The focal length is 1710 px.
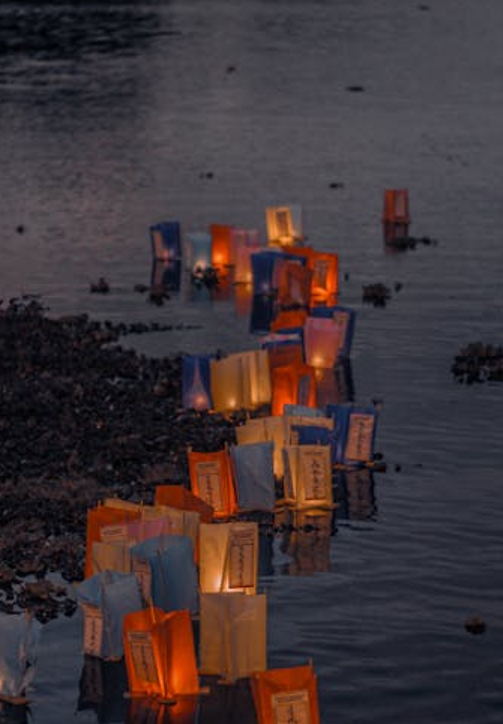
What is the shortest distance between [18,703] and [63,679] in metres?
0.58

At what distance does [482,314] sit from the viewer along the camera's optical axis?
22.6m

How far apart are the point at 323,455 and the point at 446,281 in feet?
34.7

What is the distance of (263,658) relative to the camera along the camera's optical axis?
37.5ft

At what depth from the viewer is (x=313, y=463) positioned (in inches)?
586

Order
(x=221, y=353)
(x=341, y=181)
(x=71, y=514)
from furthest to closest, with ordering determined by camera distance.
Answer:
1. (x=341, y=181)
2. (x=221, y=353)
3. (x=71, y=514)

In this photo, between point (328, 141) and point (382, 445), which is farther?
point (328, 141)

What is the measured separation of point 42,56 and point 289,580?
5516 cm

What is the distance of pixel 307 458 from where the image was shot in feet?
48.6

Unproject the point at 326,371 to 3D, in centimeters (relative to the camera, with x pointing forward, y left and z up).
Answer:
(1961, -86, -11)

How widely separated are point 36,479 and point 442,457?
3883 millimetres

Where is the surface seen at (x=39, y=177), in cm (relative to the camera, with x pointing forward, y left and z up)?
(3531, 436, 378)

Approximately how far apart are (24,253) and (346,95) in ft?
93.2

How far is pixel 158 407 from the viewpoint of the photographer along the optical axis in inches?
701

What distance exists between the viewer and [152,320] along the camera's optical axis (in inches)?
874

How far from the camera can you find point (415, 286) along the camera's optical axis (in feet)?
80.8

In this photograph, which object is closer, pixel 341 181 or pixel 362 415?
pixel 362 415

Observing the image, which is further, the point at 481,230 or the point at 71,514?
the point at 481,230

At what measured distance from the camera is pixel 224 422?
17421 millimetres

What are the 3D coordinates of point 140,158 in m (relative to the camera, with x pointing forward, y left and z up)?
(38.30, 2.48, 4.54)

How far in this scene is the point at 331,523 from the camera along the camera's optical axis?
14689 mm

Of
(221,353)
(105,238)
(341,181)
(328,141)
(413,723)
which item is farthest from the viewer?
(328,141)

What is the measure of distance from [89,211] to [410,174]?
8121 millimetres
